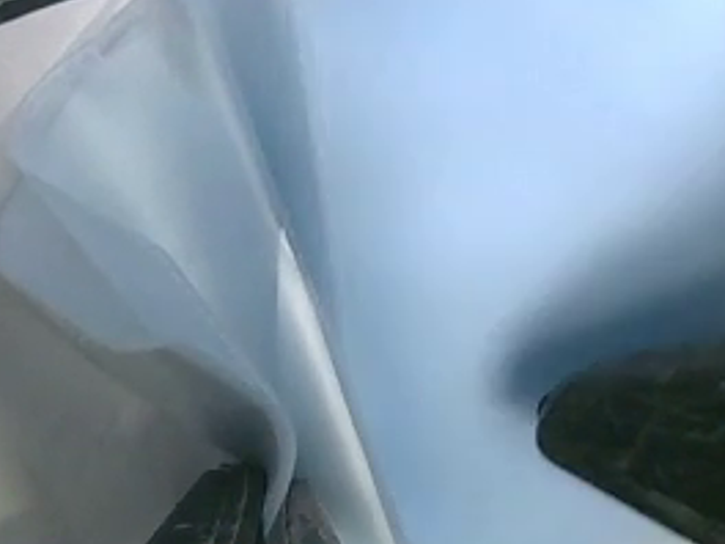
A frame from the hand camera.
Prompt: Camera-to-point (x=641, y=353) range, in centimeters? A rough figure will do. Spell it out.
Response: Thirteen centimetres

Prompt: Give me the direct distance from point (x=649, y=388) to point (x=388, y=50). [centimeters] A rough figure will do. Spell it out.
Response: Five centimetres

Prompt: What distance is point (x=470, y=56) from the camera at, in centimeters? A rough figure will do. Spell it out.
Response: Twelve centimetres

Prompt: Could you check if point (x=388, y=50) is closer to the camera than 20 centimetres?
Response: Yes

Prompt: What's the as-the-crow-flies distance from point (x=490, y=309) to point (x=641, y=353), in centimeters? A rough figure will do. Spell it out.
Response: Two centimetres

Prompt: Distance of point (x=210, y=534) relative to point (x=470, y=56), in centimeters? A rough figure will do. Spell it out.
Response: Six centimetres

